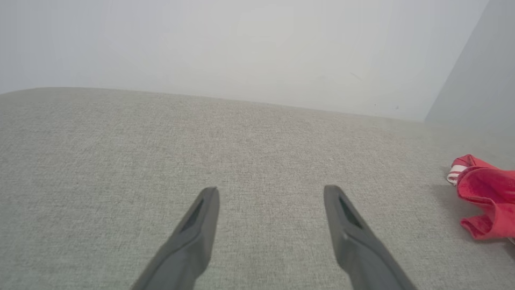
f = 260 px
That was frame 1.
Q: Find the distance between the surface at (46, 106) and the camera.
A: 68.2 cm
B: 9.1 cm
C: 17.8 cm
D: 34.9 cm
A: D
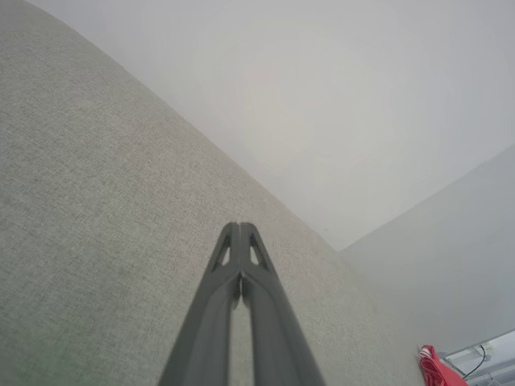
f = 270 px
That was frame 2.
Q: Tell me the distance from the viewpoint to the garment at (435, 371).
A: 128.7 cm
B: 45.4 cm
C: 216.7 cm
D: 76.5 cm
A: B
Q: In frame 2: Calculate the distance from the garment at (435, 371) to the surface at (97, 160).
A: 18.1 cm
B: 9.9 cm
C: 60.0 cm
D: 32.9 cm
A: C
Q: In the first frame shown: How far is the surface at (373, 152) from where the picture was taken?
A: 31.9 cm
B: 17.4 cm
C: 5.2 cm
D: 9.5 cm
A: A
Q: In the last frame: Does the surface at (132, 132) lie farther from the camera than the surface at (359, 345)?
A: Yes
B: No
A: B
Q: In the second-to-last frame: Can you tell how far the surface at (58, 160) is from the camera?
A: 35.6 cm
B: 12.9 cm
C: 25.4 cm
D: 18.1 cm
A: C
